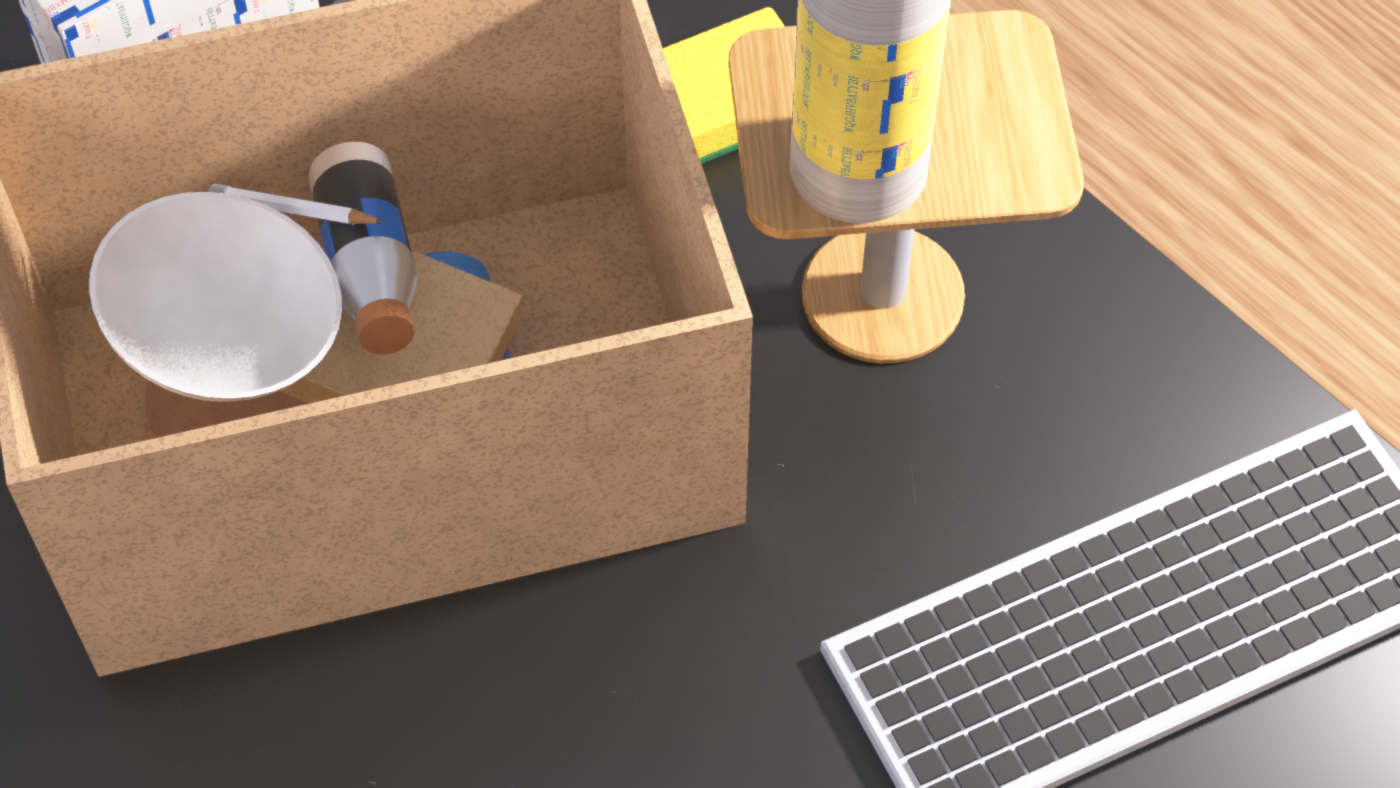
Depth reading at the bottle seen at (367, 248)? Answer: About 135 cm
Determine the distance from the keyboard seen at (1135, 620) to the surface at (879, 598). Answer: About 15 cm
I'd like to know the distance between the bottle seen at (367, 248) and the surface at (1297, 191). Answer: About 128 cm
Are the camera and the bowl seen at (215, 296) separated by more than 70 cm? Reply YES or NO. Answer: YES
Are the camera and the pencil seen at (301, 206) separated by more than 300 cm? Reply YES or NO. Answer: NO
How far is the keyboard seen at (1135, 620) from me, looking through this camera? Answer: About 141 cm
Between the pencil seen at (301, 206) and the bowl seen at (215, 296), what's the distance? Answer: About 7 cm
